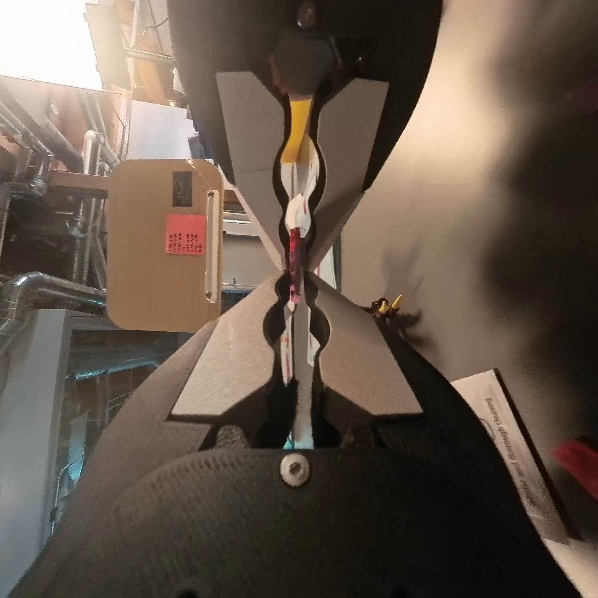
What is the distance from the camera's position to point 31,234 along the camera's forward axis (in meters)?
2.693

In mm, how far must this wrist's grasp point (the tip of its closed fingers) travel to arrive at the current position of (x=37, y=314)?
3275

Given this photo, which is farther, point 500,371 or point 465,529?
point 500,371

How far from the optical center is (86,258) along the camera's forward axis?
3022mm

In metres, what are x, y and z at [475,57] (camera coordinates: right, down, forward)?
(0.084, -0.116, 0.120)

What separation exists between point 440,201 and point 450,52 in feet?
0.259

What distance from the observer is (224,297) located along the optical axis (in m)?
4.544

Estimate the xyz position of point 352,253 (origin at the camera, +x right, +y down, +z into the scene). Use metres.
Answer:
(0.053, -0.045, 0.246)

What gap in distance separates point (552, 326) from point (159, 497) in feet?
0.408

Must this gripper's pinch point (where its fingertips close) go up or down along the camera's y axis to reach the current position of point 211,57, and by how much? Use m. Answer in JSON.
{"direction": "up", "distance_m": 0.070}

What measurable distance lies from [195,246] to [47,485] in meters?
3.166

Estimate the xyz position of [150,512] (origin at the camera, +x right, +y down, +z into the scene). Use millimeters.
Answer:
(-26, 38, 44)

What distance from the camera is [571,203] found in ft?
0.274

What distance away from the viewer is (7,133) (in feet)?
7.298

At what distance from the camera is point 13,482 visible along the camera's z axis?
213.7cm

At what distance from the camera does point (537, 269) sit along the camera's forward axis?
9.3 centimetres

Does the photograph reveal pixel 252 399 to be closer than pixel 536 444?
Yes

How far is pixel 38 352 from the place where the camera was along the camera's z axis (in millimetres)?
2299

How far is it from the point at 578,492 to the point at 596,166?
0.103 meters

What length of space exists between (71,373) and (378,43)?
4.249 meters

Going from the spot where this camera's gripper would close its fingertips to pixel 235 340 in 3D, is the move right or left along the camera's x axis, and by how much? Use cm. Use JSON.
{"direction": "left", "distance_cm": 2.2}

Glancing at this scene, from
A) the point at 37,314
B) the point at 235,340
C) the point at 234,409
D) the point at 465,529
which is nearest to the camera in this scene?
the point at 465,529

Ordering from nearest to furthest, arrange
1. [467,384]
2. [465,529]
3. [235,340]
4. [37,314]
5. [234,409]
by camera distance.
[465,529]
[234,409]
[235,340]
[467,384]
[37,314]

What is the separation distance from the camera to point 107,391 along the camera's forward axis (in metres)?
3.950

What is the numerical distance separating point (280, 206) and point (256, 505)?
0.373 feet

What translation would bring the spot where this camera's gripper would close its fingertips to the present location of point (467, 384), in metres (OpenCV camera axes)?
(0.079, 0.056, -0.034)

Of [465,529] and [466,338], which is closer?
[465,529]
